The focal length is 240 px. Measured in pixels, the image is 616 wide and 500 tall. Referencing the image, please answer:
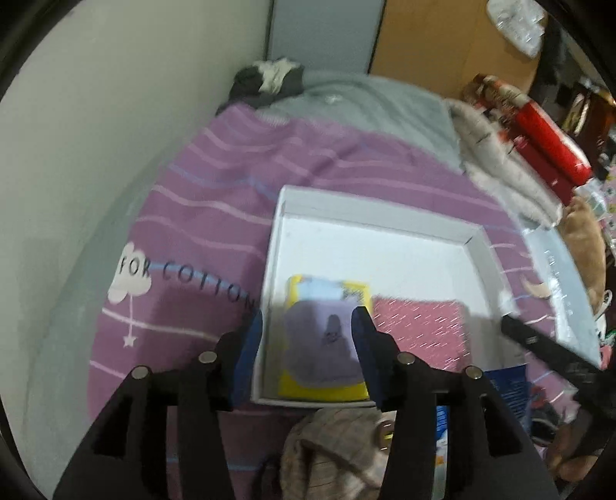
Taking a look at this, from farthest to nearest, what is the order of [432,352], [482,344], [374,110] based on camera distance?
[374,110] → [482,344] → [432,352]

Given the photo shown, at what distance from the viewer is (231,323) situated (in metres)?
0.153

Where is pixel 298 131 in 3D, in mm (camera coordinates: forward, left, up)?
(303, 10, 171)

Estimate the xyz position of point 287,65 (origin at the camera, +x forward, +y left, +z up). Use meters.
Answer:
(0.662, 0.067, 0.686)

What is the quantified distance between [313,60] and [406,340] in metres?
1.037

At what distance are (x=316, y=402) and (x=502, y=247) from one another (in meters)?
0.341

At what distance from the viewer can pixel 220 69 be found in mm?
477

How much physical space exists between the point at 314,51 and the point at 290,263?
0.965 m

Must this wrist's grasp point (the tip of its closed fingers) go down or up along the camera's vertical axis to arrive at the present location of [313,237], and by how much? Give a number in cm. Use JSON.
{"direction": "up", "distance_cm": 5.1}

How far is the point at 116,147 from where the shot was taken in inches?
9.99

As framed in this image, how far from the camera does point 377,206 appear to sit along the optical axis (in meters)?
0.246

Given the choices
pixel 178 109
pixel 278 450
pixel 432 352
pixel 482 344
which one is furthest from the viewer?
pixel 178 109

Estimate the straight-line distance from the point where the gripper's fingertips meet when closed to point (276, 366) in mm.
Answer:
48

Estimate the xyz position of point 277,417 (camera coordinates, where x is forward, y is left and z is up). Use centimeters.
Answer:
(13.5, 1.9, -11.4)

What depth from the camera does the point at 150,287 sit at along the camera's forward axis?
142 millimetres

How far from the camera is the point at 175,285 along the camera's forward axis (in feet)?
0.481

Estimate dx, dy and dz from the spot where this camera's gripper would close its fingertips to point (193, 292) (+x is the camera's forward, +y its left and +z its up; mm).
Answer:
(19, 77, 8)

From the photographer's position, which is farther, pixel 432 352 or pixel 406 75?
pixel 406 75

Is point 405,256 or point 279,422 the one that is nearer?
point 279,422

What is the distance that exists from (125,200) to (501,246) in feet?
2.008

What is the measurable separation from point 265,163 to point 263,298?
163mm

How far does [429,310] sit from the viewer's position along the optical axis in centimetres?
19.7

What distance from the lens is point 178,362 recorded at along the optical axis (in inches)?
4.76

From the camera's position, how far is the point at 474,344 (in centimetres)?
19.2

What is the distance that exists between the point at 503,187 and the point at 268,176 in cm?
52.8

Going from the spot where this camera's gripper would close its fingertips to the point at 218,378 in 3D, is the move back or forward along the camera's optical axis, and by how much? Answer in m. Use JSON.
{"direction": "back", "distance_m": 0.061}

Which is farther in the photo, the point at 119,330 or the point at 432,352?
the point at 432,352
